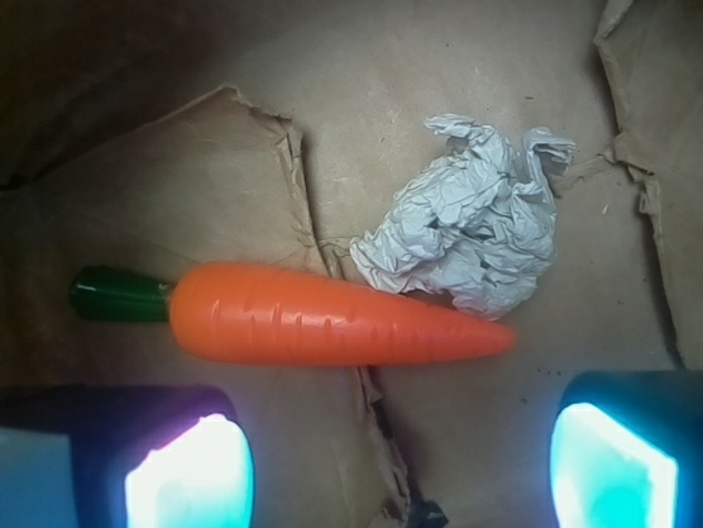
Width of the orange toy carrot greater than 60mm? Nope.
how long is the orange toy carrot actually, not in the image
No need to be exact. ~126mm.
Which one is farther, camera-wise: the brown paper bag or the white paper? The brown paper bag.
